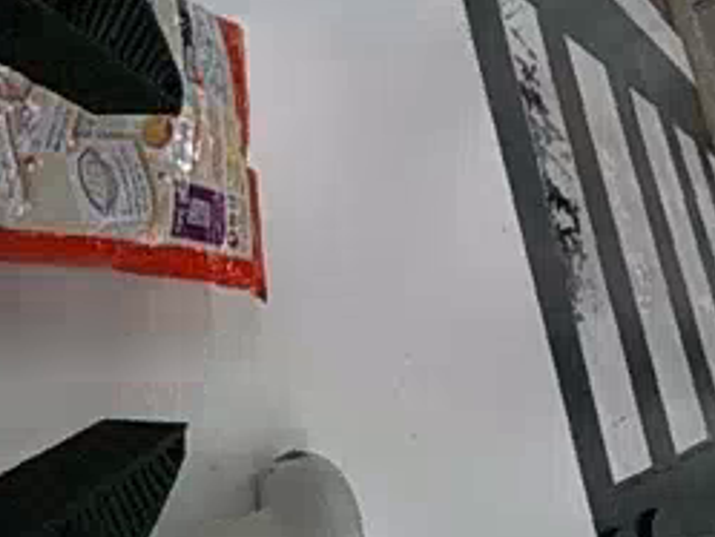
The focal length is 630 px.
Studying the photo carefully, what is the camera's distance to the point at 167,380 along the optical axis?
31.5cm

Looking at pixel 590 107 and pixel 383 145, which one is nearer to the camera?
pixel 383 145

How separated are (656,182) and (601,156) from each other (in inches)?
34.02

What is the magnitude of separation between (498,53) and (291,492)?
102.78 inches

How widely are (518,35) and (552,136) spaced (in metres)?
0.50

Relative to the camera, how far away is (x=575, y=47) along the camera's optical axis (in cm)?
339.1

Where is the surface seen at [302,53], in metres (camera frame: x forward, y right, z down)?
(0.462, -0.039, -0.159)

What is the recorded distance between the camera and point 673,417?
2831 mm

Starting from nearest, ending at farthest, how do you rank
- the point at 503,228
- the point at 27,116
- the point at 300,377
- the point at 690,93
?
the point at 27,116
the point at 300,377
the point at 503,228
the point at 690,93

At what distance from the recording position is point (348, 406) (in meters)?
0.39

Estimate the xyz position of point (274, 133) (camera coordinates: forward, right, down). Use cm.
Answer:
(41.7, -5.4, -8.9)

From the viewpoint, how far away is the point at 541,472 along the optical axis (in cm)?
51.8

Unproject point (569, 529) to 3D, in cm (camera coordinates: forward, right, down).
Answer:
(52.4, 18.3, 22.6)

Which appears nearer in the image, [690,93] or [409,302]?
[409,302]

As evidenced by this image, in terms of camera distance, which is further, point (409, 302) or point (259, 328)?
point (409, 302)

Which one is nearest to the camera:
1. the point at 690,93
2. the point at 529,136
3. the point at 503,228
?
the point at 503,228

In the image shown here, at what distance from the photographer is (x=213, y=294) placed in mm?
348

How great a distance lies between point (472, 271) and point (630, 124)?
369.6 centimetres

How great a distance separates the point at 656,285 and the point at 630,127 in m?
1.10

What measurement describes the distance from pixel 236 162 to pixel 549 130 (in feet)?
8.73

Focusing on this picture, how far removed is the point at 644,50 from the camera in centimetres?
461.6

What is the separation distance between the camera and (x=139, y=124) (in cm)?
28.0

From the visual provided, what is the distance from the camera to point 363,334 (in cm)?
41.8
